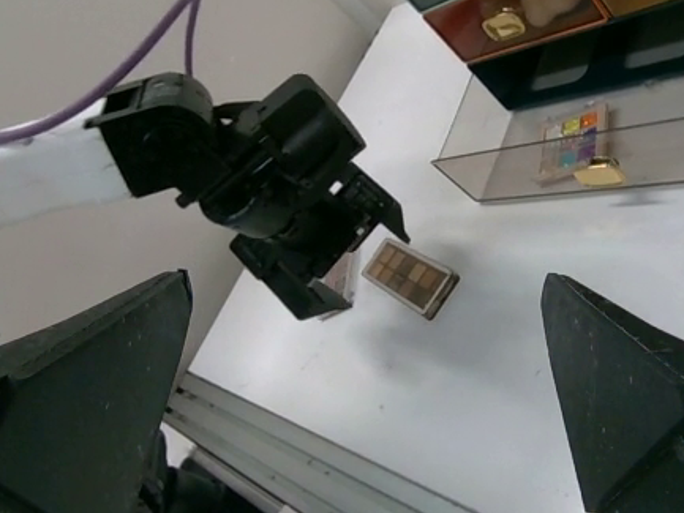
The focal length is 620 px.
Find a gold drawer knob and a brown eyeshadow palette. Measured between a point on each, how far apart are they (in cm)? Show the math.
Gold drawer knob: pixel (602, 172), depth ~ 48.3 cm
Brown eyeshadow palette: pixel (402, 272), depth ~ 64.6 cm
Gap in the image plane ~ 17.9 cm
Depth gap = 64.6 - 48.3 = 16.3 cm
Straight-line distance = sqrt(gap in the image plane**2 + depth gap**2) = sqrt(17.9**2 + 16.3**2) = 24.2 cm
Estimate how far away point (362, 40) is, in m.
1.158
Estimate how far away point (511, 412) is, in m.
0.468
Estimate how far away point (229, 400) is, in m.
0.744
